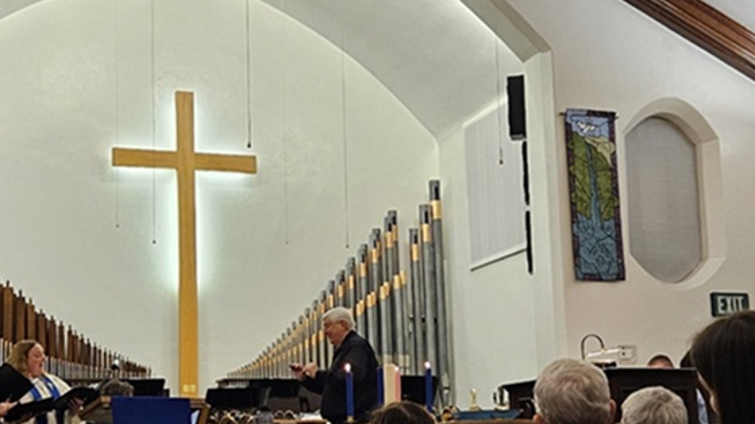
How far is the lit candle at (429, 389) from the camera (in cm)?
586.3
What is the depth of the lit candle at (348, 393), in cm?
553.5
